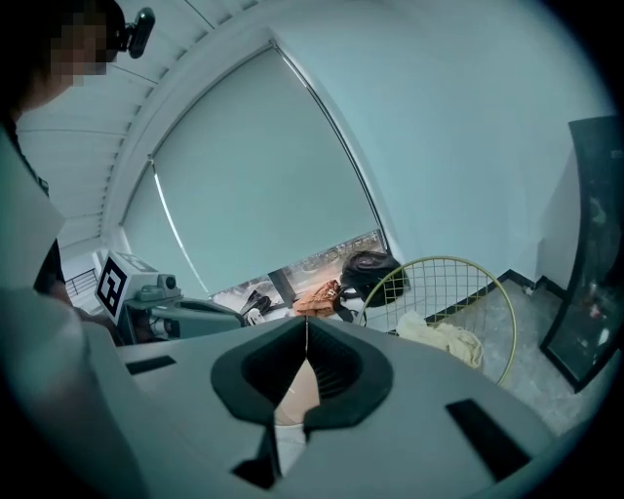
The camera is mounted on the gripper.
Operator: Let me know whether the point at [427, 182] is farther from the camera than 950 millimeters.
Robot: no
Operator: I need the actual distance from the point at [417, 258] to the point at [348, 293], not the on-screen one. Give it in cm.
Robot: 55.5
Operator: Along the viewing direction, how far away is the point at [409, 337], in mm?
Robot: 441
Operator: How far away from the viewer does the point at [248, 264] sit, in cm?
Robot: 116.8
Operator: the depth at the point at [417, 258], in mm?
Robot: 735
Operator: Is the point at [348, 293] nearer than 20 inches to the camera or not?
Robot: no
